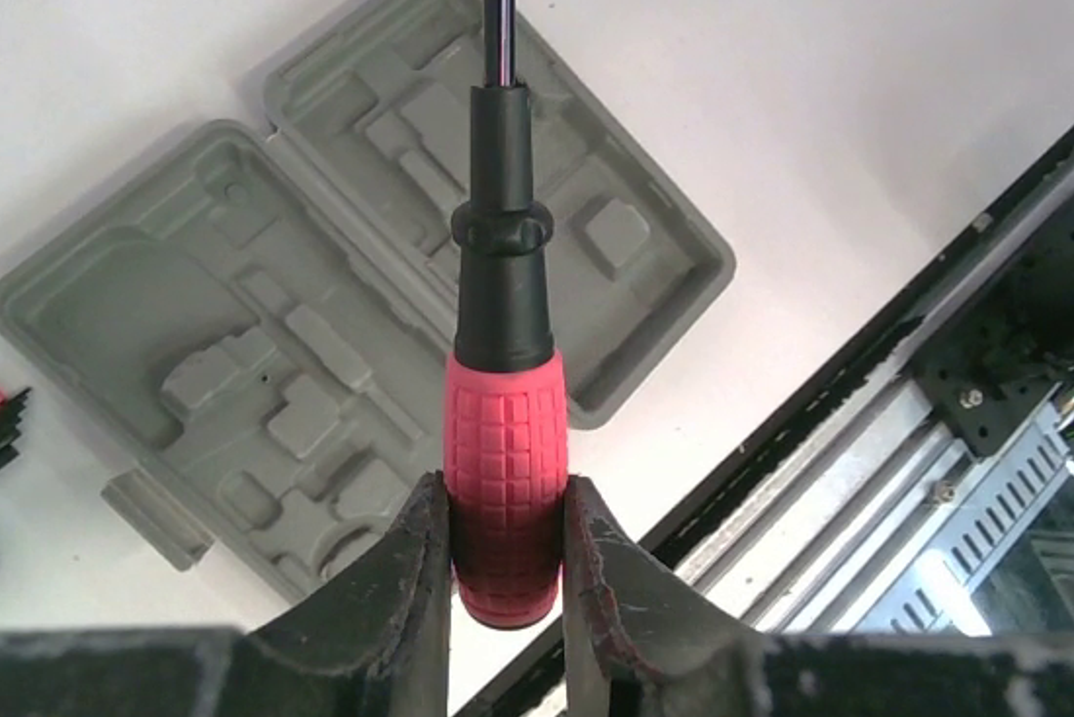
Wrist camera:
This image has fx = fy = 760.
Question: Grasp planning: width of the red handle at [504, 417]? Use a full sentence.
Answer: From the image, the width of the red handle at [504, 417] is estimated at 0.8 inches.

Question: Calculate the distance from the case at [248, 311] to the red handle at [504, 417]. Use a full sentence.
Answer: The case at [248, 311] and the red handle at [504, 417] sit about 8.7 inches from each other.

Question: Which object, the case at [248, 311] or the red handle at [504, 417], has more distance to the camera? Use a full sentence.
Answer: Checking the case at [248, 311] against the red handle at [504, 417], the farther from the camera turns out to be the case.

